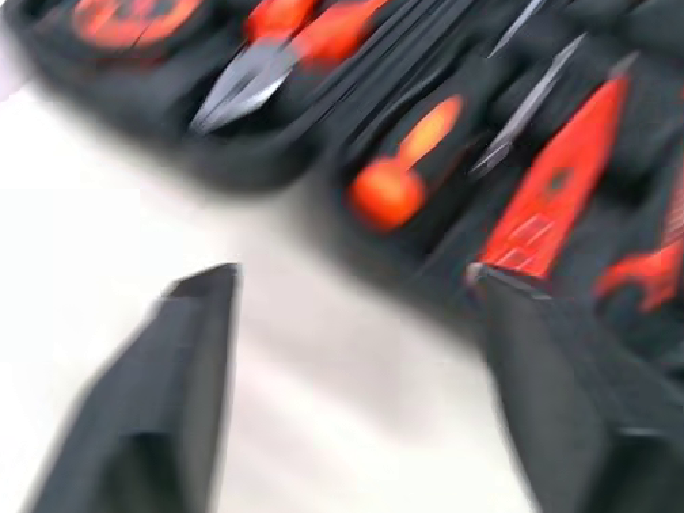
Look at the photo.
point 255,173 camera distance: 16.8 cm
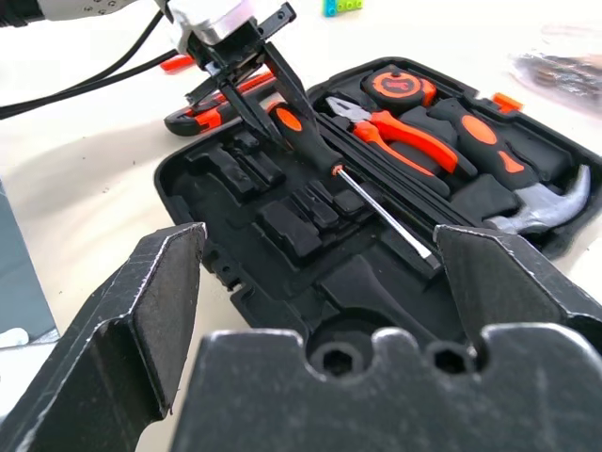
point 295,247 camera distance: 25.0 cm
